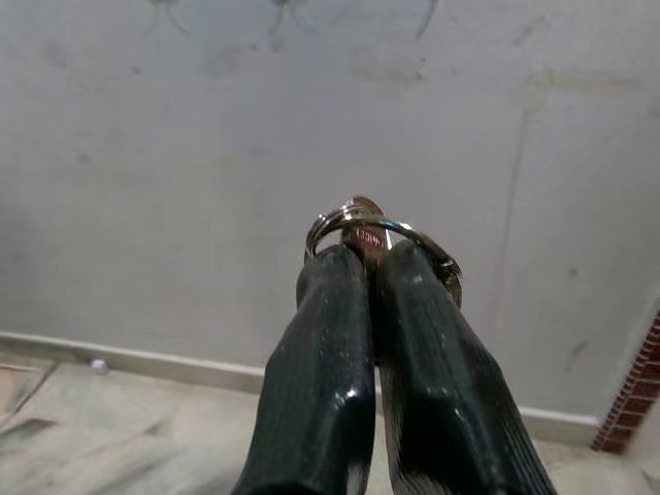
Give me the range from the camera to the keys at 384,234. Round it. Approximately 10 cm.
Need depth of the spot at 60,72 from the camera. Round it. Approximately 79 cm.
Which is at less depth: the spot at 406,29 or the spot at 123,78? The spot at 406,29.
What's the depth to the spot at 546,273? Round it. Approximately 78 cm.
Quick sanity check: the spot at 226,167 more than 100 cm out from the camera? No.
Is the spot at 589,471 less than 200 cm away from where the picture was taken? Yes.
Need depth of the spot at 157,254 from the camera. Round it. Approximately 92 cm.
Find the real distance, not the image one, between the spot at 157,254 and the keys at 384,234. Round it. Approximately 91 cm.
